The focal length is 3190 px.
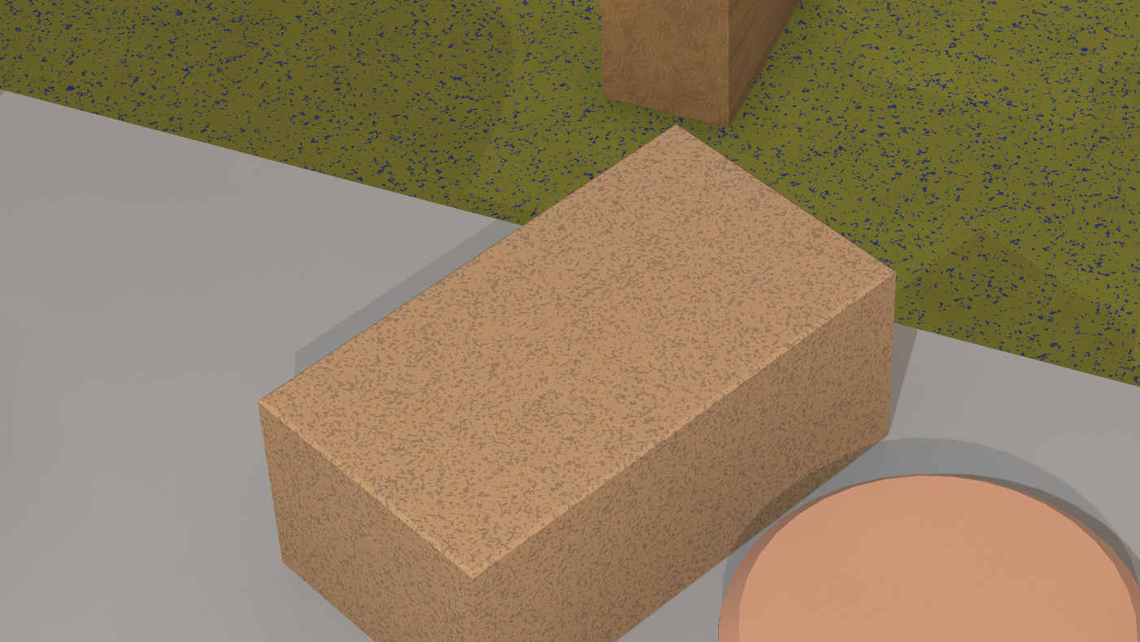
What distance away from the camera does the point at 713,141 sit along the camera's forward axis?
204.6cm

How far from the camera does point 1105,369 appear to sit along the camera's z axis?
74.49 inches

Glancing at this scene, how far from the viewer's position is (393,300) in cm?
73.6

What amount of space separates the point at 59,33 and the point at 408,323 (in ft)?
5.028

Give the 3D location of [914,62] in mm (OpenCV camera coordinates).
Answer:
(226, -170, 2093)

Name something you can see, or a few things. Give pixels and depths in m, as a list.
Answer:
- box (584, 410): 0.638 m

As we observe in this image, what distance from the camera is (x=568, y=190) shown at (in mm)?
2019

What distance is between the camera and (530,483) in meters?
0.625

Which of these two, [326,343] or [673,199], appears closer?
[673,199]

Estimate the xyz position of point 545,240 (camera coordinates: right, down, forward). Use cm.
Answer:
(-0.5, -1.7, 67.3)

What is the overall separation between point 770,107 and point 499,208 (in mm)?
196

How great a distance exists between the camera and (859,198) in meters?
2.004

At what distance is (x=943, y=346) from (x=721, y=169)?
2.84 inches

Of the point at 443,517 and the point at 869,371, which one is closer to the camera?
the point at 443,517

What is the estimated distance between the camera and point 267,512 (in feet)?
2.268

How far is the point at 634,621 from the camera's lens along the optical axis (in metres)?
0.663

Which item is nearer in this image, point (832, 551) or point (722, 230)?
point (832, 551)

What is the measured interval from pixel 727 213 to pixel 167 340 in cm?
13.9
